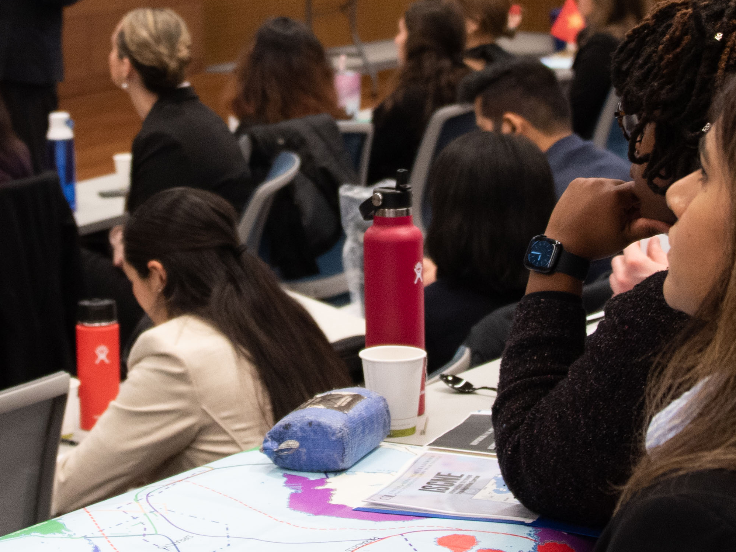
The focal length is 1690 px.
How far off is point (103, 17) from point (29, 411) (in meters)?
7.89

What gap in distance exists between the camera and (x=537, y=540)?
1.76 metres

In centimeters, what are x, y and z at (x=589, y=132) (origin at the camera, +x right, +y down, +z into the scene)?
(71, -47, 550)

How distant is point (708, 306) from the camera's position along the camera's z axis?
4.13ft

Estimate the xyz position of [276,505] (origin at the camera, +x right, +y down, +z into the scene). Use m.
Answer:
(-0.10, 0.25, 1.88)

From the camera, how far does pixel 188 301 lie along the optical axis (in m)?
2.51

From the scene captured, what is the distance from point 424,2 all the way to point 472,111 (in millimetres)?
571

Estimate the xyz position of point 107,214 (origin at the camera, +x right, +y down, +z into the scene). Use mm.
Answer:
(-679, -159, 4352)

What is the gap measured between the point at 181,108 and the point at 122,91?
612 centimetres

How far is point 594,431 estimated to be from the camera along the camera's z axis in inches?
65.7

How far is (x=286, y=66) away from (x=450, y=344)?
163 cm

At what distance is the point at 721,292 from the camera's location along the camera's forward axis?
1.24 metres

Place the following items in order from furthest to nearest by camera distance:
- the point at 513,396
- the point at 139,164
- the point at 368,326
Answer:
the point at 139,164
the point at 368,326
the point at 513,396

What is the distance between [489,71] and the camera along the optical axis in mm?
4235

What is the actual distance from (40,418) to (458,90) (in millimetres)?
2666

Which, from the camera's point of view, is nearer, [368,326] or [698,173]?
[698,173]

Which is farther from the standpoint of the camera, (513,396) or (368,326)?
(368,326)

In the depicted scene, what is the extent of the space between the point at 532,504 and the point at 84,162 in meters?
6.47

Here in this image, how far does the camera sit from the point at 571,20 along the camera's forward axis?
22.9 feet

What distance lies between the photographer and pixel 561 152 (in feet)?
13.1

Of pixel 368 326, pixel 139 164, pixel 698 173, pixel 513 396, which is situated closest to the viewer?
pixel 698 173

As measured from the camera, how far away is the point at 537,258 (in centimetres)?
182
